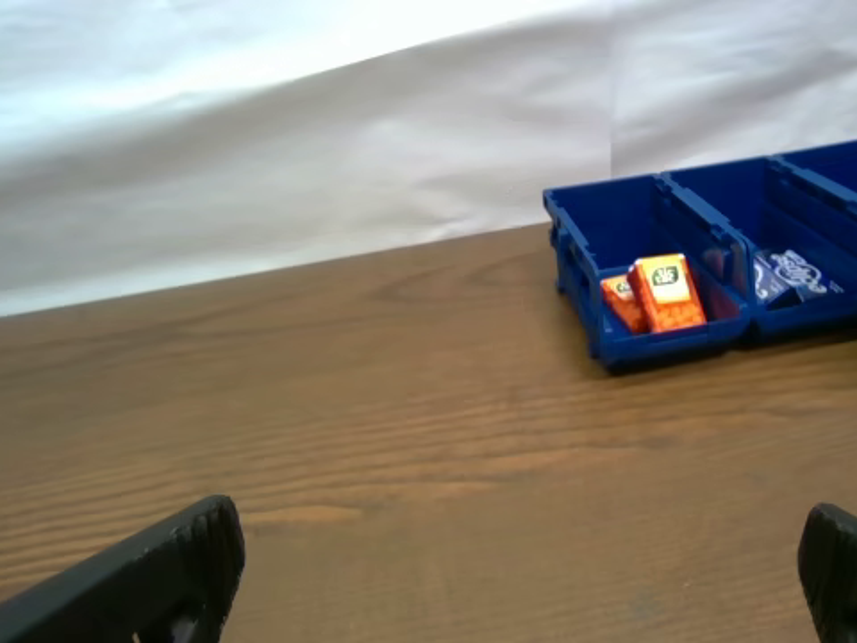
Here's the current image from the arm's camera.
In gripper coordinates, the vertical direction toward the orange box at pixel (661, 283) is down.
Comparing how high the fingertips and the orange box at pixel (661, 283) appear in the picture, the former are lower.
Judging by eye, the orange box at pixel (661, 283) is 39.5 cm from the camera.
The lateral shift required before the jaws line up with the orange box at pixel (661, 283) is 8.4 cm right.
